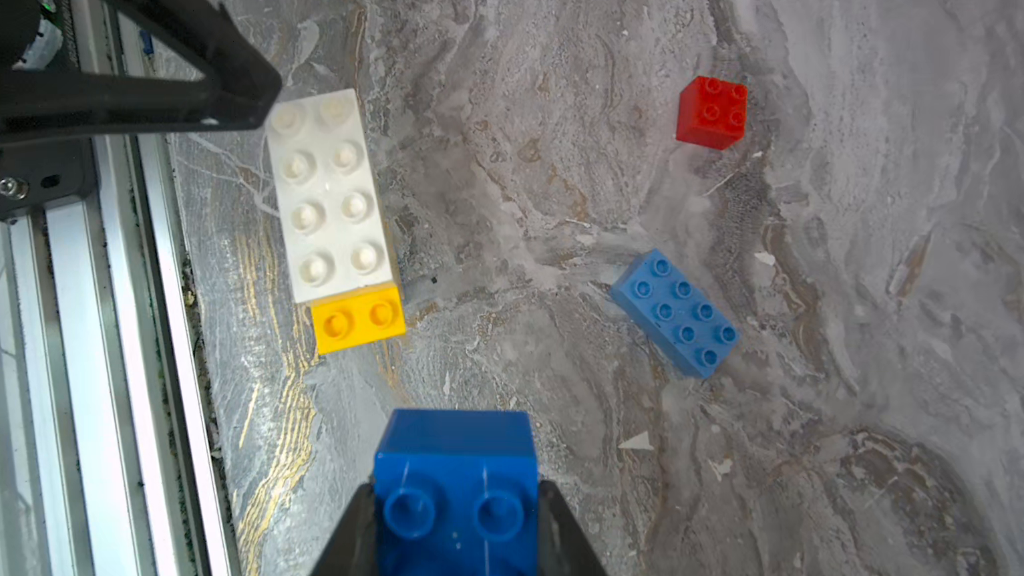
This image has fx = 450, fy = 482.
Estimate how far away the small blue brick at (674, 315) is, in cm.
23.8
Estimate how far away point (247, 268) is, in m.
0.26
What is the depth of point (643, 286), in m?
0.25
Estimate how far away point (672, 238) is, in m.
0.28
